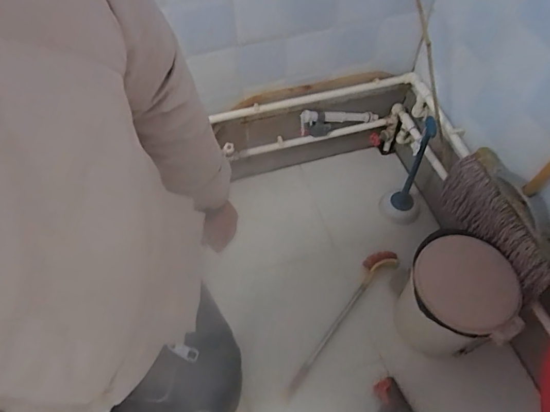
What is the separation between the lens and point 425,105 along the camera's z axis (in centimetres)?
133.7

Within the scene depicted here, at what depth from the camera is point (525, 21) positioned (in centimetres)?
102.4

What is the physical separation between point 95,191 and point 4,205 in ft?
0.12

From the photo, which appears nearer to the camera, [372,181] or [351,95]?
[351,95]

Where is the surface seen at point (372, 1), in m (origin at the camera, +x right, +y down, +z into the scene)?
(0.270, -0.565, 1.144)

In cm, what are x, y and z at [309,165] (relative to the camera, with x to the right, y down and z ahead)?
(13.2, -15.7, 158.2)

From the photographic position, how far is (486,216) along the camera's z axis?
109.9 cm

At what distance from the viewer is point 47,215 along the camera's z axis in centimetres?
16.7

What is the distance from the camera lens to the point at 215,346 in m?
1.02

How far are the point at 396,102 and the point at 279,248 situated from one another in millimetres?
643

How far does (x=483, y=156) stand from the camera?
1.11 meters

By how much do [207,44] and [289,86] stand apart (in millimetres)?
282

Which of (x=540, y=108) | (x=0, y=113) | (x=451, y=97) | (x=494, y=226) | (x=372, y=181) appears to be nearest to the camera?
(x=0, y=113)

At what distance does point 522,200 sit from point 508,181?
0.198 feet

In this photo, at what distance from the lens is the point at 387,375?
3.914 feet

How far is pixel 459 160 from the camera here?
1.20 m

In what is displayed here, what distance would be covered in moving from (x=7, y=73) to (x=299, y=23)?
1.09m

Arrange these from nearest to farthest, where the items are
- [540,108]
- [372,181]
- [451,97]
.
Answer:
[540,108], [451,97], [372,181]

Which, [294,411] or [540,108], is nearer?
[540,108]

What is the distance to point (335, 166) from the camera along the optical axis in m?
1.59

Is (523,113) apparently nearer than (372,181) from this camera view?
Yes

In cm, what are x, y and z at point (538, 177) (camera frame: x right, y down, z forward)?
(61.9, -6.6, 97.0)

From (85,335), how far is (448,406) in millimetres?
1207
